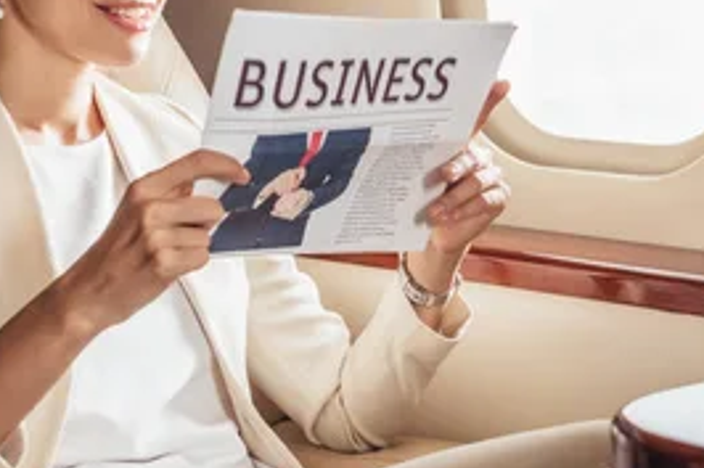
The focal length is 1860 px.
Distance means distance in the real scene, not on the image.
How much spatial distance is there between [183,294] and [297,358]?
0.21 meters

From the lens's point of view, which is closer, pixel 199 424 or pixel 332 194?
pixel 332 194

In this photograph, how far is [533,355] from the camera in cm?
217

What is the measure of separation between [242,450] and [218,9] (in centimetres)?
100

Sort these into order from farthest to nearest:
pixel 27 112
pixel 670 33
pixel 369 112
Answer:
1. pixel 670 33
2. pixel 27 112
3. pixel 369 112

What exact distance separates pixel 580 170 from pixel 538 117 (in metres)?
0.18

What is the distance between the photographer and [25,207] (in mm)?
1800

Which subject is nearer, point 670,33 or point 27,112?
point 27,112

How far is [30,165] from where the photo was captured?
6.07 ft

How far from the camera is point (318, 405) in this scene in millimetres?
2045

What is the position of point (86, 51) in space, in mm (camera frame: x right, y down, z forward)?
(-264, -182, 1856)

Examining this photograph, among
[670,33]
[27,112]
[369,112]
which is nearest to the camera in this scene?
[369,112]

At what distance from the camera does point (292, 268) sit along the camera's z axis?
2.10m

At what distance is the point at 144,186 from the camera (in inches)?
58.6

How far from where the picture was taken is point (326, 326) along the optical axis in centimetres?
208

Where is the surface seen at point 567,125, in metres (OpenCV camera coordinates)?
(0.30, -0.15, 2.56)

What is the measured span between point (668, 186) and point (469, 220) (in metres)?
0.57

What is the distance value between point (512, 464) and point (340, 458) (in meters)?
0.45

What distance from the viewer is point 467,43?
5.01 ft

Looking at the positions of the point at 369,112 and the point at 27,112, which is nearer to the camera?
the point at 369,112

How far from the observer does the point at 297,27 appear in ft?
4.54

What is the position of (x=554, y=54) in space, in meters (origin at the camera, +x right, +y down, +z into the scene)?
(0.28, -0.25, 2.59)

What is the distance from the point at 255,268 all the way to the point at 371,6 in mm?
624
